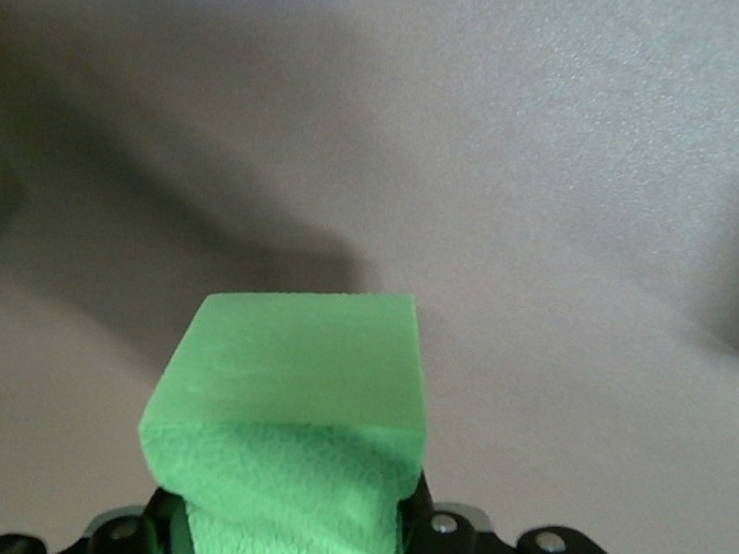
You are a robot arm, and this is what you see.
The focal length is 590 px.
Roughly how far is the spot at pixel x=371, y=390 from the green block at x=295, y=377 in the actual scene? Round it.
Estimated: 2 centimeters.

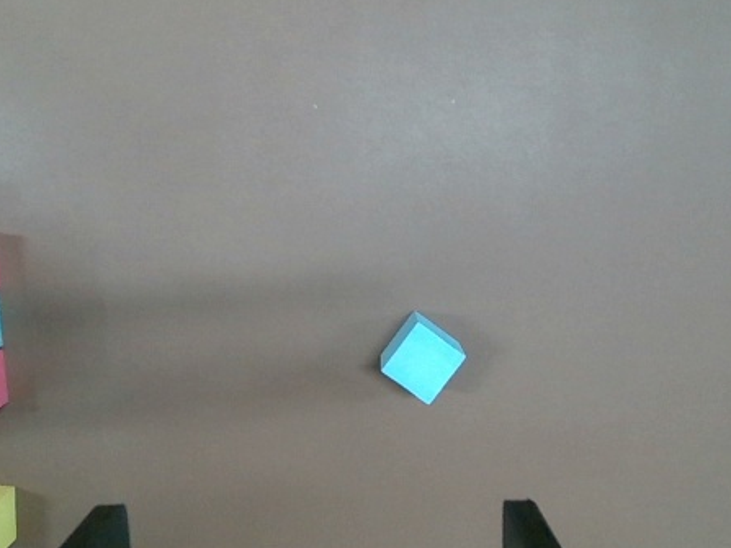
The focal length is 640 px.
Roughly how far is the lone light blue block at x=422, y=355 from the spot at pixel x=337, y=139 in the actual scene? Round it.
Estimated: 23 centimeters.

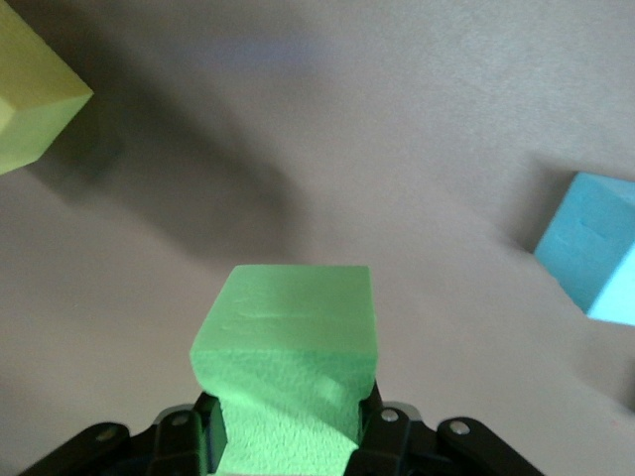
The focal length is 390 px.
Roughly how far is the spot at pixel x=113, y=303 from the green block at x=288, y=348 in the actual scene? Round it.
Estimated: 22 centimeters.

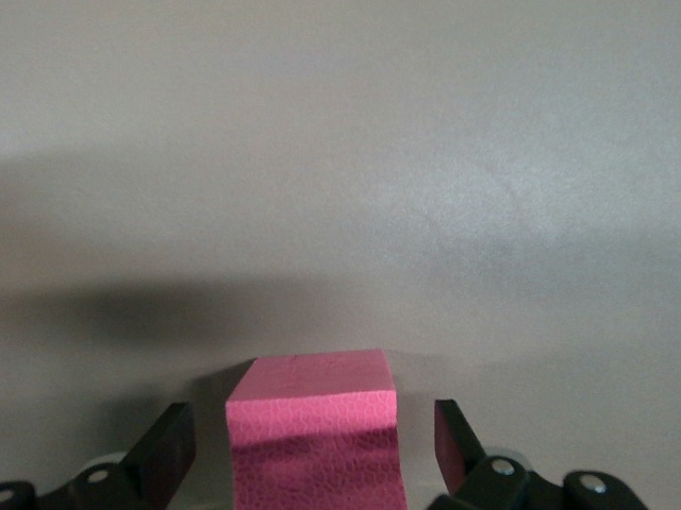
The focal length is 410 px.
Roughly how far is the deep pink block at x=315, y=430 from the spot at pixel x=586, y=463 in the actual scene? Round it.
Estimated: 15 centimeters.

